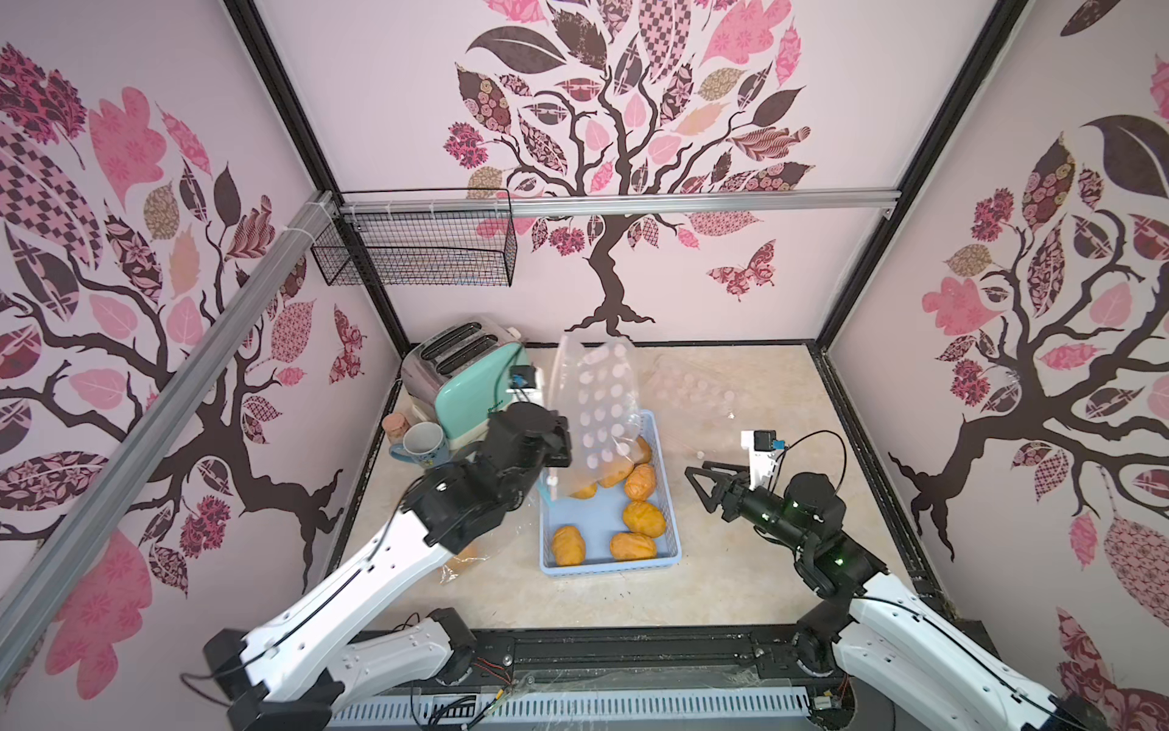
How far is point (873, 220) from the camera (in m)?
1.01
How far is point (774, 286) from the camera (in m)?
1.16
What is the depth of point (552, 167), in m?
0.90
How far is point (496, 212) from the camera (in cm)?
91.4
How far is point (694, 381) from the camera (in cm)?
113.2
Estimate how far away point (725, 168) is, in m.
0.91
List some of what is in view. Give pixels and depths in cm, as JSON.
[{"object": "orange potato", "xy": [643, 518], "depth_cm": 85.8}, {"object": "small pink cup", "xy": [395, 424], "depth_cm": 92.7}]
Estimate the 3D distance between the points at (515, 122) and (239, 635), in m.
0.86
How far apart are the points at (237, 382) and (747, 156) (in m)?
1.00
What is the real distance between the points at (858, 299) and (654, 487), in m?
0.72
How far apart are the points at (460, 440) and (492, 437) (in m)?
0.56
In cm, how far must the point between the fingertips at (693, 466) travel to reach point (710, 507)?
9.1
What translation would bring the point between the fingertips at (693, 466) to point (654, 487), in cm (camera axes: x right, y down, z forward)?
-4.1, 8.0, 19.0
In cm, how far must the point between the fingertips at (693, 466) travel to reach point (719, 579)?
26.0
